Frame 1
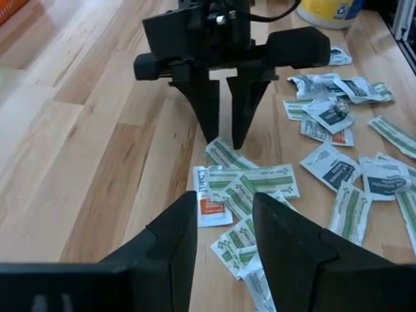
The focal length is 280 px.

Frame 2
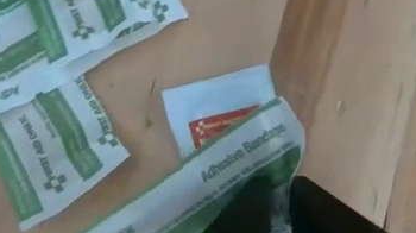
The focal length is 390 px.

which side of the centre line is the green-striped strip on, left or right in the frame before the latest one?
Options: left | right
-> right
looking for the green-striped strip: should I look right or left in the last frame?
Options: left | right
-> left
